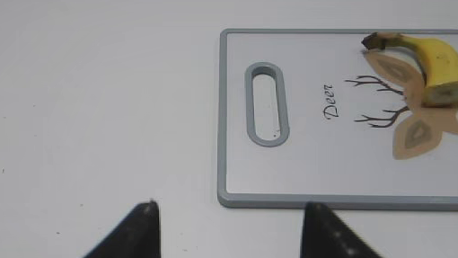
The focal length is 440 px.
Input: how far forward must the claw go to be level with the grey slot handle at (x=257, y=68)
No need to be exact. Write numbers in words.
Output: thirty-six centimetres
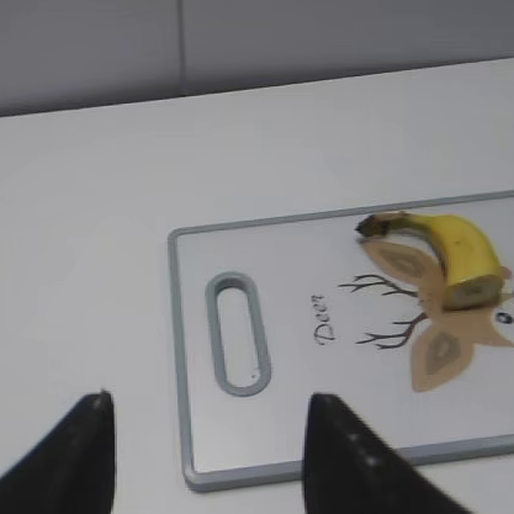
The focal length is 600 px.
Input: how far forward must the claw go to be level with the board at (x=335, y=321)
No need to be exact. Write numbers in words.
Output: thirty-one centimetres
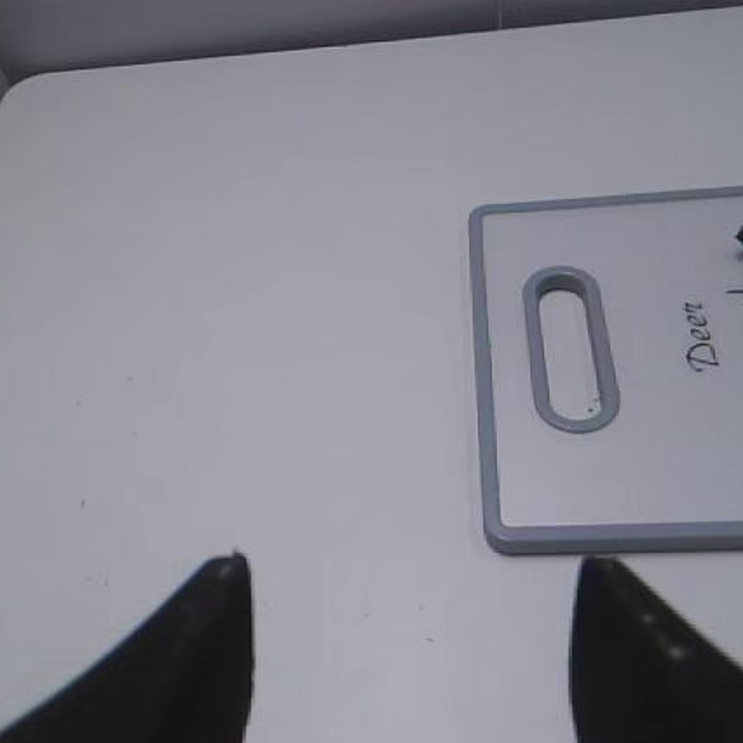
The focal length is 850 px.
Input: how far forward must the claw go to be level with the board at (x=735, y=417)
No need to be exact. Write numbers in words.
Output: twenty-seven centimetres
